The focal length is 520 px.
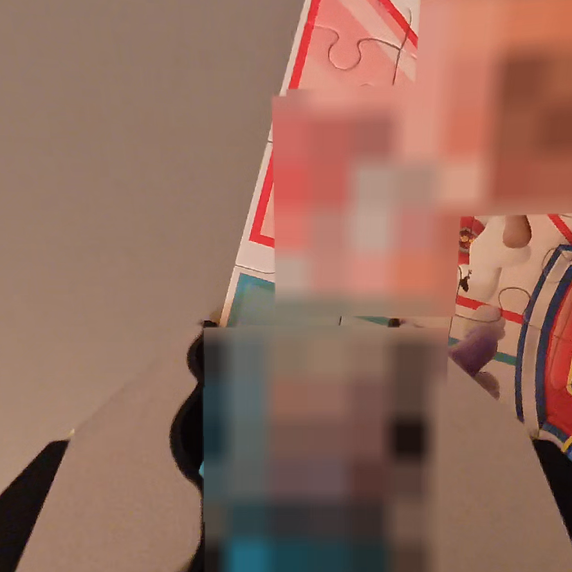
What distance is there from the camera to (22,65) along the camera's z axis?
179 mm

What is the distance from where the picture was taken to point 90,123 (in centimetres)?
17.4

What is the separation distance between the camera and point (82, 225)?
0.164 m

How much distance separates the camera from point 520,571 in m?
0.063

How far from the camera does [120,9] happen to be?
0.607ft

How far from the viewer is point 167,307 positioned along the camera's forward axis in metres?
0.156

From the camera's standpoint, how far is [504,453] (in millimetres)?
85

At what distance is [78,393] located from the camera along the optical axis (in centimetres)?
14.9

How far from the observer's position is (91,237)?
0.163m
